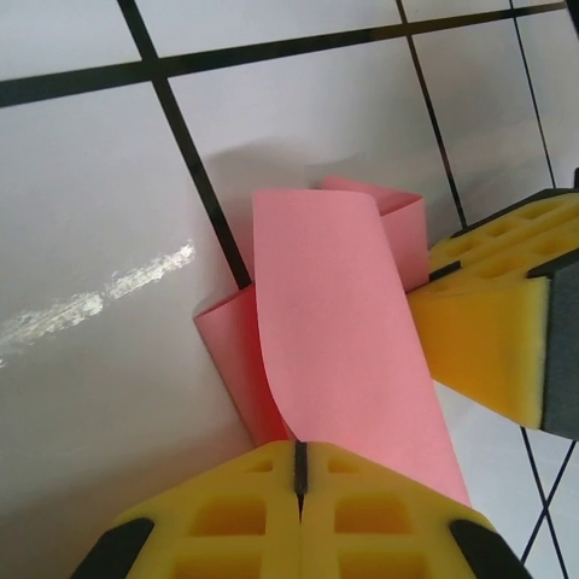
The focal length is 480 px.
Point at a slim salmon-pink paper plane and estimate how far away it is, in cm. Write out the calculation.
Position in the image: (316, 352)
Edges: (217, 367), (417, 337)
Size in pixels = √((417 - 217)² + (367 - 337)²) = 202 px
Physical size ≈ 4.4 cm
Depth = focal length · physical size / size in pixels = 480 · 4.4 / 202 = 10.5 cm
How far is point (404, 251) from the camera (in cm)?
11.9
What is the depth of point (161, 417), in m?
0.089
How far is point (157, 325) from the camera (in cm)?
9.0
